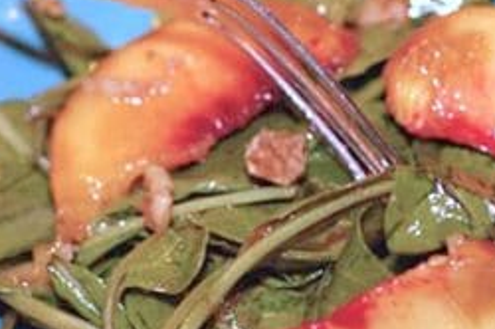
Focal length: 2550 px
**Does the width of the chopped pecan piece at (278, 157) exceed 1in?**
No

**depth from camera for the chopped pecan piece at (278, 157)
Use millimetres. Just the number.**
480

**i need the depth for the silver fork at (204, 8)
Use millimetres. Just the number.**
491

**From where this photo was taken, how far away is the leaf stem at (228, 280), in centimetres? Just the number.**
45.2

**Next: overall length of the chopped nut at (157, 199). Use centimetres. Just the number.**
1.3

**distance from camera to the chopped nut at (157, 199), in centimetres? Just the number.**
47.3

